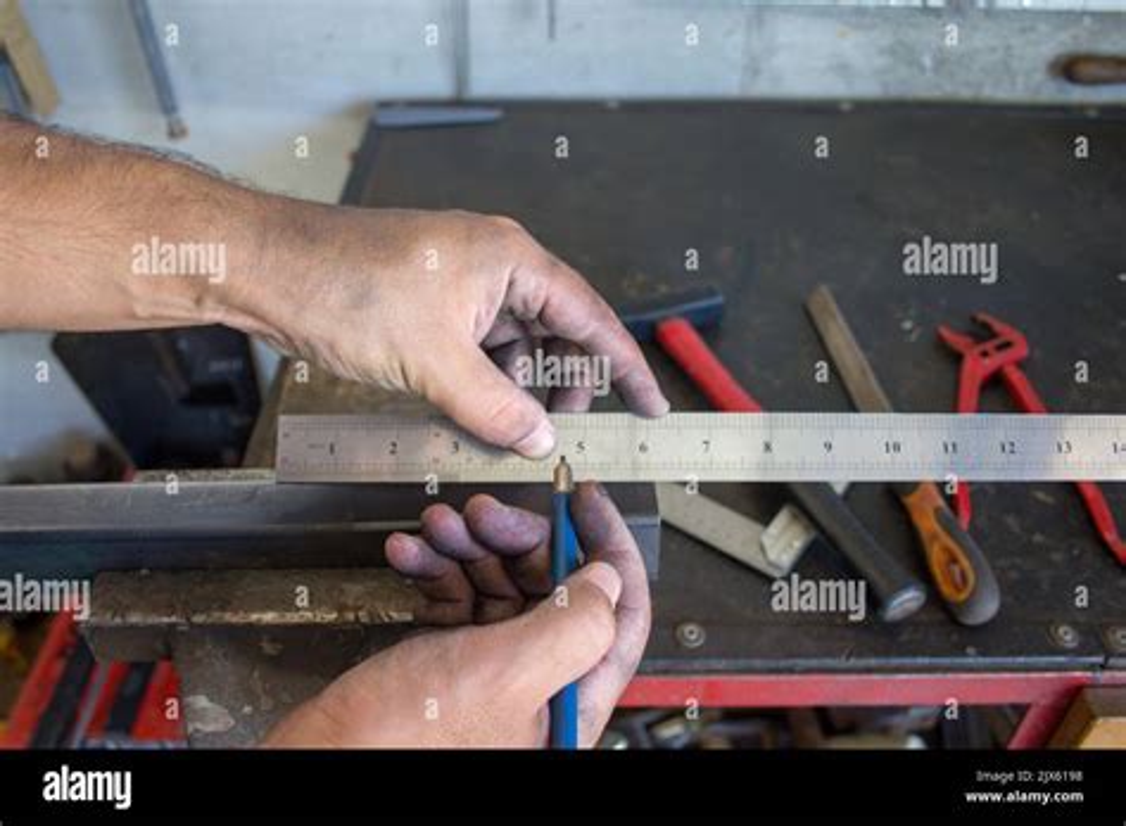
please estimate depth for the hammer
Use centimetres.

around 81.3 cm

